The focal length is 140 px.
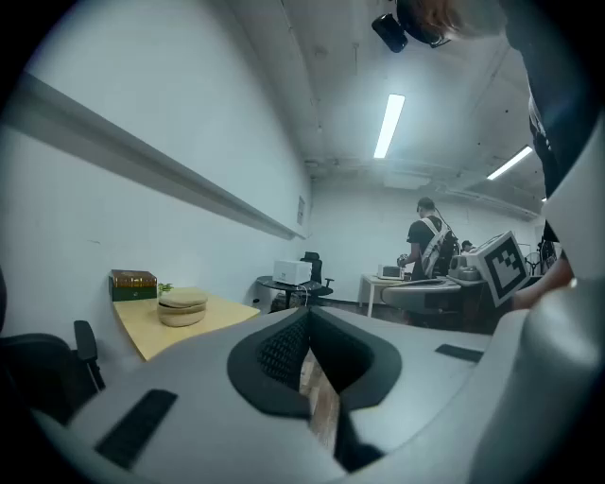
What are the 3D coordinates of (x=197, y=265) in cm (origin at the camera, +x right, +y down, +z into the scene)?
(-82.8, 19.0, 93.3)

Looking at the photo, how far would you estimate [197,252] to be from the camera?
3.052 feet

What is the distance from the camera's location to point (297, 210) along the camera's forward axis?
2723 millimetres

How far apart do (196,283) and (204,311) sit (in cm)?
53.8

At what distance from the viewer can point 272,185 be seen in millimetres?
1706

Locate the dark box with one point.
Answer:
(132, 284)

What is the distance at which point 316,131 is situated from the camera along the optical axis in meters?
2.110

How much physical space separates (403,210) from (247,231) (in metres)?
3.638

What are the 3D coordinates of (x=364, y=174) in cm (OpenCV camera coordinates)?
(155.7, -174.3, 340.6)

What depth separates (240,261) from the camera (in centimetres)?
146.3

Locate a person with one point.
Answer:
(428, 242)

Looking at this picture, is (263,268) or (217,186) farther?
(263,268)

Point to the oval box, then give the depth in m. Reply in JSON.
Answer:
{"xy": [181, 305], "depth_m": 0.419}

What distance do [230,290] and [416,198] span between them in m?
4.449

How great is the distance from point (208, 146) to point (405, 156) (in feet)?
10.867

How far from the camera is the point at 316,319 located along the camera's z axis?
0.094 meters

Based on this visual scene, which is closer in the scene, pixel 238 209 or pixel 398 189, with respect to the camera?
pixel 238 209

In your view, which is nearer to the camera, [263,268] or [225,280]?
[225,280]

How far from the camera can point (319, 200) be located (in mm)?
3655

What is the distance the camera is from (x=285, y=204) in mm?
2177
